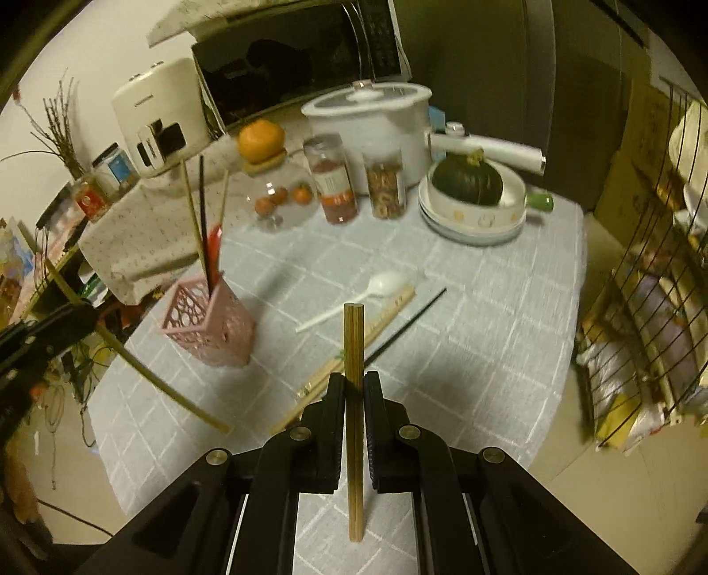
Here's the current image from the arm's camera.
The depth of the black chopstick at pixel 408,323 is 32 centimetres.
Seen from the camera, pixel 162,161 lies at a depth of 44 centimetres.
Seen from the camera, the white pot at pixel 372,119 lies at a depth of 33 centimetres.
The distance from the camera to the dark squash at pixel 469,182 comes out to 30 centimetres.
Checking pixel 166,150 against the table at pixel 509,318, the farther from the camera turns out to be pixel 166,150.
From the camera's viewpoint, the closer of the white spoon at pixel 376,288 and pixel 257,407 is pixel 257,407.
